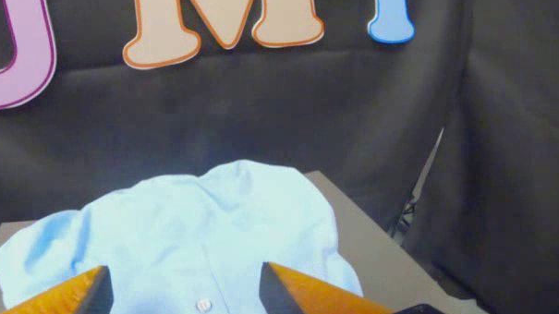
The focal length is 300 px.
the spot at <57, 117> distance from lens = 396 millimetres
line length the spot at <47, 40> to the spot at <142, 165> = 309 millimetres
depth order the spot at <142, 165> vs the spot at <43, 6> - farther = the spot at <142, 165>
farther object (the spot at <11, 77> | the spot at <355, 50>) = the spot at <355, 50>
